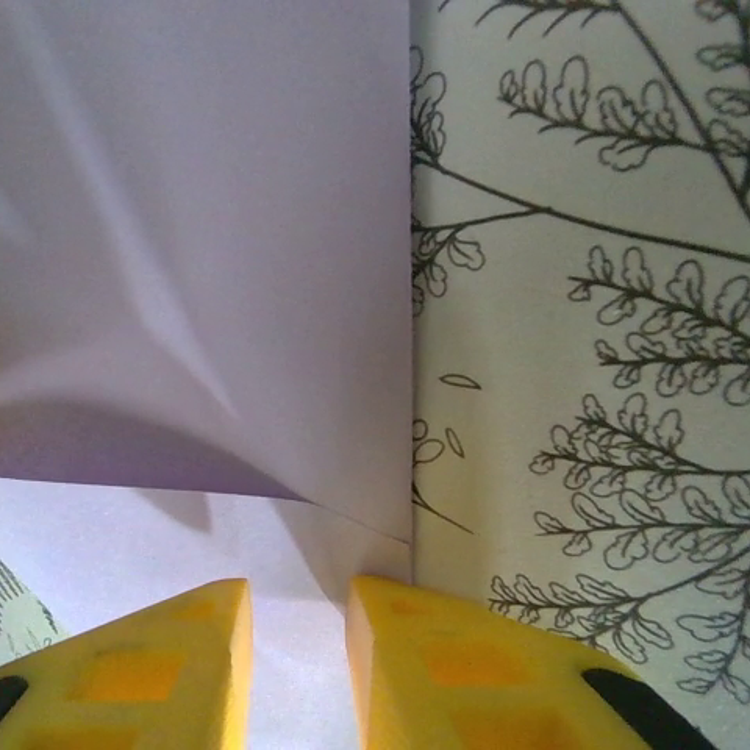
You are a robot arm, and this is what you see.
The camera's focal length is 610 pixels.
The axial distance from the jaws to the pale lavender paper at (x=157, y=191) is 0.8 inches.
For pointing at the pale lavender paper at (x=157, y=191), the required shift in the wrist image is up.
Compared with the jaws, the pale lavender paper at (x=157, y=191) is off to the left.
